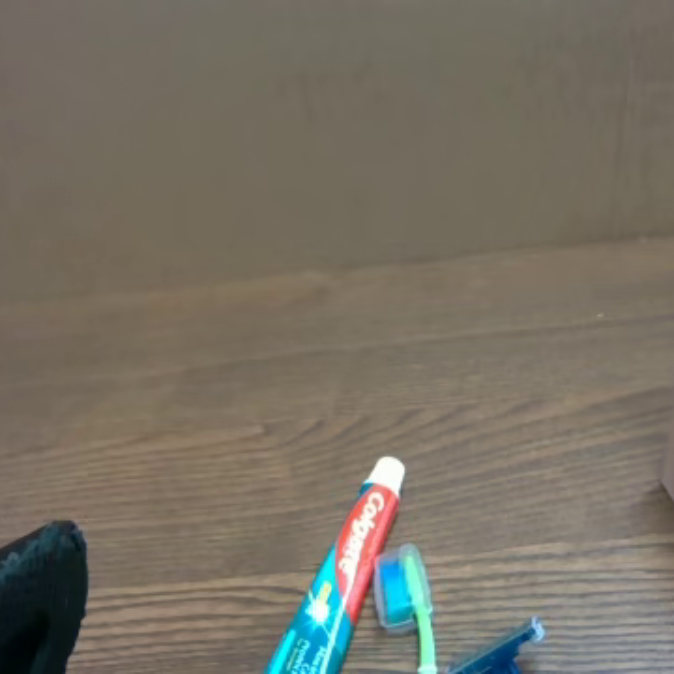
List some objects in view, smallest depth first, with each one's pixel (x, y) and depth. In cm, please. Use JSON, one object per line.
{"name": "red toothpaste tube", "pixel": [317, 639], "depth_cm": 25.0}
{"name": "green toothbrush", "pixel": [401, 583], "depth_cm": 27.3}

